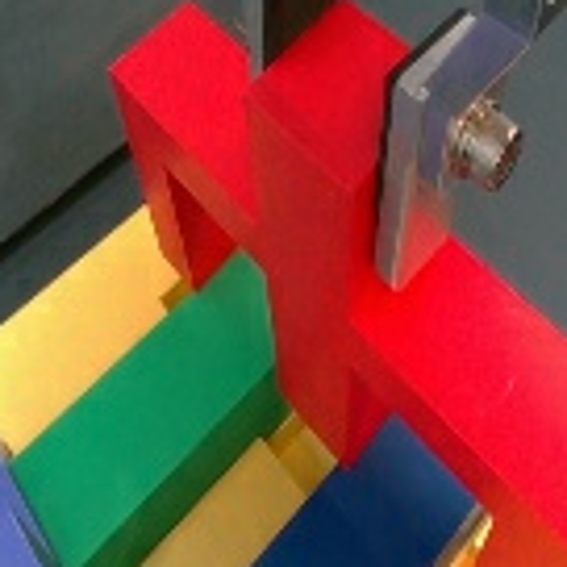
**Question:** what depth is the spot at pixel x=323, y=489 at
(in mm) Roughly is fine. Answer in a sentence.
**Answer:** The spot at pixel x=323, y=489 lies at roughly 197 mm from the camera.

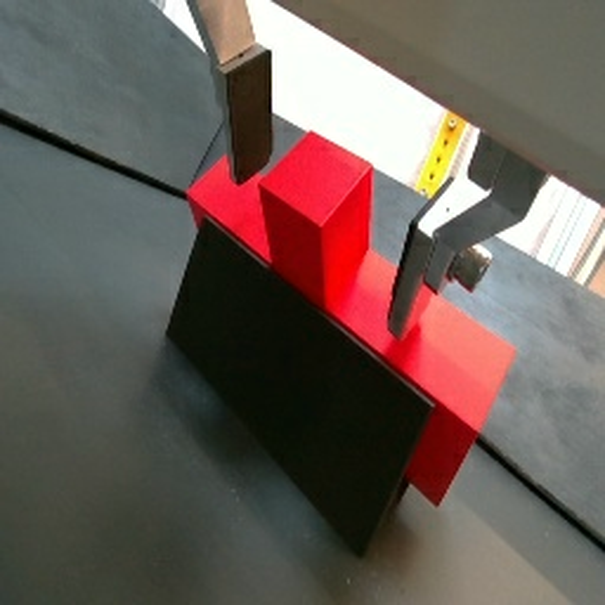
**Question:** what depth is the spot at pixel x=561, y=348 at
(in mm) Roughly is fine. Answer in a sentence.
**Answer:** The spot at pixel x=561, y=348 lies at roughly 354 mm from the camera.

